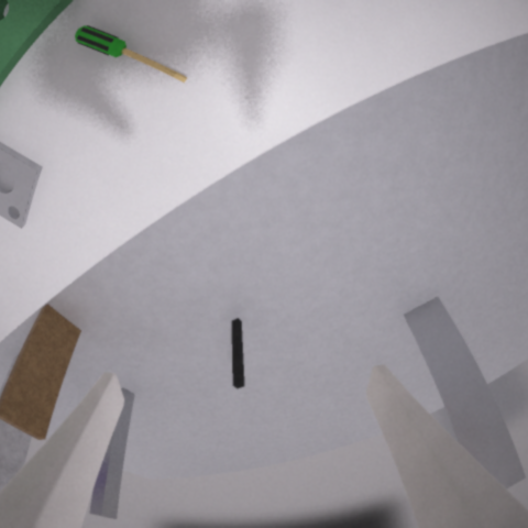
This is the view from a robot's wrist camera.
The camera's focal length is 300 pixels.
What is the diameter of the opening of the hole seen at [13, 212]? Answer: about 1.7 cm
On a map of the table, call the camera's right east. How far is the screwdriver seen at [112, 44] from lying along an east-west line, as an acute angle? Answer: about 35 deg
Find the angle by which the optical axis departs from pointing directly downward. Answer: about 39 deg
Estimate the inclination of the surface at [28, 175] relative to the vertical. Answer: about 90 deg
